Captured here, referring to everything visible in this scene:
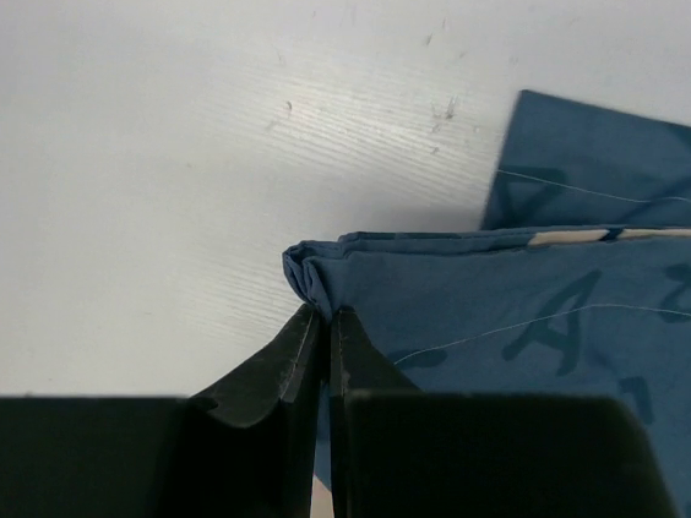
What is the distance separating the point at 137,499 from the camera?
0.103ft

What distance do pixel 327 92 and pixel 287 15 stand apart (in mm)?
50

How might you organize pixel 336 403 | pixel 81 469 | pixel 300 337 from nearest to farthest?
pixel 81 469 < pixel 336 403 < pixel 300 337

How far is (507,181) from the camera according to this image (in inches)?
11.16

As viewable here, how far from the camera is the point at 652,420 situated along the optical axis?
0.306 metres

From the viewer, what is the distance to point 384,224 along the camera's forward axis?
29.6 cm

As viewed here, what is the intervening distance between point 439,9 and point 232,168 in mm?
153

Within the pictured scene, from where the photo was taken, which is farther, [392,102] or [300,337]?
[392,102]

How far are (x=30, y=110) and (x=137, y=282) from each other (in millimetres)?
127

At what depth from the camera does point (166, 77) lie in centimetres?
28.9

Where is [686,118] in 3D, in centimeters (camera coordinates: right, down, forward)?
(19.2, -7.9, 26.6)

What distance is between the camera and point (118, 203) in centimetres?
30.6

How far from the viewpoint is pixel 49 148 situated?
304 mm

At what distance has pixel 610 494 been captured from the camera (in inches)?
1.18

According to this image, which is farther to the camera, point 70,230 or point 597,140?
point 70,230

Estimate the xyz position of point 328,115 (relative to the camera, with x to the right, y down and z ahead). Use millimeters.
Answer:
(-10, -86, 286)

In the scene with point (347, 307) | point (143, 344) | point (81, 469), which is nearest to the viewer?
point (81, 469)

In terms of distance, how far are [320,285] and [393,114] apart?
17.0 cm

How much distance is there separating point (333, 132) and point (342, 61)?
41mm

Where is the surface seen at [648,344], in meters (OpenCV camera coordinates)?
(0.190, 0.054, 0.296)

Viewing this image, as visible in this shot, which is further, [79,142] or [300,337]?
[79,142]

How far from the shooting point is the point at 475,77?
27.2cm

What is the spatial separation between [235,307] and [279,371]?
0.230 meters
